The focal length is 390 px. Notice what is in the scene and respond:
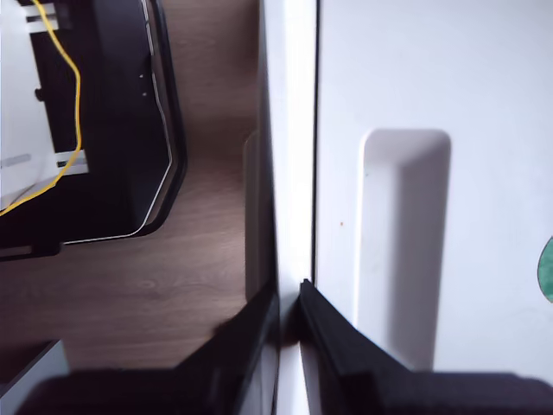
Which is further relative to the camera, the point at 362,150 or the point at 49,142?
the point at 49,142

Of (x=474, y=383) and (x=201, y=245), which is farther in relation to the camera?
(x=201, y=245)

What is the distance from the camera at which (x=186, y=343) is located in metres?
0.931

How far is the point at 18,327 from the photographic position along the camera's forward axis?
903 mm

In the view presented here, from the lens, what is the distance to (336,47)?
0.160 metres

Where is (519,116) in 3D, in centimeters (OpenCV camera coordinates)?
(10.2, -3.9, 16.9)

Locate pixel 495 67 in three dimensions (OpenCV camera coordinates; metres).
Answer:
(0.089, -0.058, 0.164)

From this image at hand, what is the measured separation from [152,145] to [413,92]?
0.619 m

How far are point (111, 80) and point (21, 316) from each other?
0.597 metres

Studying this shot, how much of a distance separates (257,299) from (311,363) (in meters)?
0.023

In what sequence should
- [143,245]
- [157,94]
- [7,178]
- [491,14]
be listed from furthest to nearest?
[143,245]
[157,94]
[7,178]
[491,14]

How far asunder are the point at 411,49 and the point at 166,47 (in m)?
0.687

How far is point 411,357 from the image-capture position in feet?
0.623

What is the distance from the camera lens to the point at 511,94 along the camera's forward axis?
0.167 m

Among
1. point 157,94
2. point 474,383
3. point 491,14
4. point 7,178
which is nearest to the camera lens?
point 474,383

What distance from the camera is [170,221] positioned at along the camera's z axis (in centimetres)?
86.1

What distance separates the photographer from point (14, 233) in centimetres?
72.7

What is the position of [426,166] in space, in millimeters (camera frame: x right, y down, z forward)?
(65, -18, 176)

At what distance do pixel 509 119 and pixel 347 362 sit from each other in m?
0.141

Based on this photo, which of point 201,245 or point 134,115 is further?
point 201,245

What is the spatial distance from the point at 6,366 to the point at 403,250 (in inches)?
42.47

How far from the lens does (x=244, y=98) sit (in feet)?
2.653

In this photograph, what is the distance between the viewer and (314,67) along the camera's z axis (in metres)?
0.162
